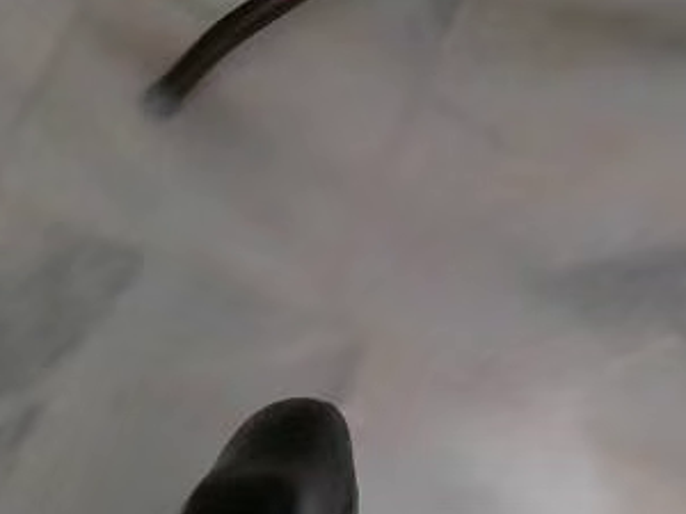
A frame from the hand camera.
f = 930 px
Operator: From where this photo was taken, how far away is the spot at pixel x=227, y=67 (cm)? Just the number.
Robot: 83.1
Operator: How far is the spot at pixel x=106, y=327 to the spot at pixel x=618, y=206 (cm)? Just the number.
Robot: 42.4
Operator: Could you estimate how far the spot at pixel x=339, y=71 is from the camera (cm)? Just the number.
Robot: 81.8
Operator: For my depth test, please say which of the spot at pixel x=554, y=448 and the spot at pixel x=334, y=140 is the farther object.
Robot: spot at pixel x=334, y=140
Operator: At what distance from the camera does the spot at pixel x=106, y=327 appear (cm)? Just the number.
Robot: 74.4
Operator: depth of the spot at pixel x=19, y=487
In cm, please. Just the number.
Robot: 70.1
